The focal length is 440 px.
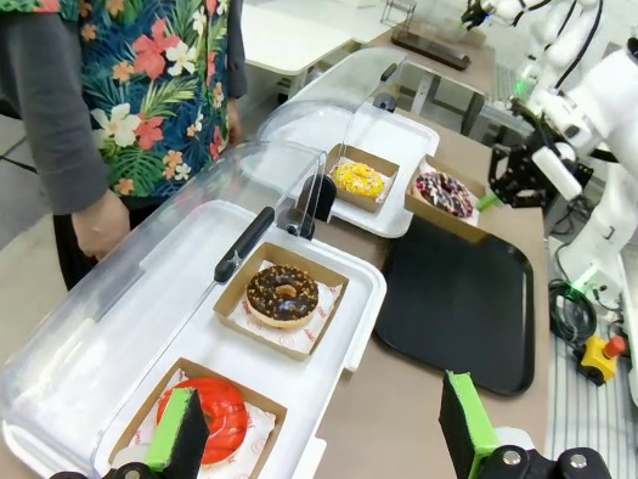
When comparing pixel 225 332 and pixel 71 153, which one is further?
pixel 225 332

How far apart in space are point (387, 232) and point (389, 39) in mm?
1212

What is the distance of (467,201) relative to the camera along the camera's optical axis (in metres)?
0.628

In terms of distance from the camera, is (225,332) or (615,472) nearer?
(225,332)

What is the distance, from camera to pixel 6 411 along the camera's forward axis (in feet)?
1.108

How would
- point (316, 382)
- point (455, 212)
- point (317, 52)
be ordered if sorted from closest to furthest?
point (316, 382) < point (455, 212) < point (317, 52)

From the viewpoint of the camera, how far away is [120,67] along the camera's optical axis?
48.5cm

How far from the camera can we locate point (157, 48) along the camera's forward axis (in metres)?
0.509

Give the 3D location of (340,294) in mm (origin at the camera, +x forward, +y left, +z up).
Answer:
(584, -30, -74)

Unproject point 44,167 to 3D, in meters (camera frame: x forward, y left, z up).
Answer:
(0.442, 0.320, 0.091)

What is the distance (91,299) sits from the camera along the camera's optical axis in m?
0.460

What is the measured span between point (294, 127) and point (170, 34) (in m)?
0.253

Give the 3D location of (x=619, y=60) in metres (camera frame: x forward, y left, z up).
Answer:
(0.488, -0.426, 0.265)

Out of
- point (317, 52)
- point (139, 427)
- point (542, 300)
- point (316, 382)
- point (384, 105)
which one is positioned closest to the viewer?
point (139, 427)

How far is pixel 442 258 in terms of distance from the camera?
0.726 metres

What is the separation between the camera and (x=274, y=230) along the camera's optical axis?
0.648 metres

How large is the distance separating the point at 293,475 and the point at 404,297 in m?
0.328

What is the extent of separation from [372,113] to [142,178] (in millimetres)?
633

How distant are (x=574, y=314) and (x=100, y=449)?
988 millimetres

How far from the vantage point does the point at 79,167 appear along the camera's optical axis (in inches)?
18.19

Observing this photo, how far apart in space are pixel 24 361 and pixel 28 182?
2.073m

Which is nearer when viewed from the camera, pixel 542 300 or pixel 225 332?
pixel 225 332

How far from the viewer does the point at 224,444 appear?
1.254ft
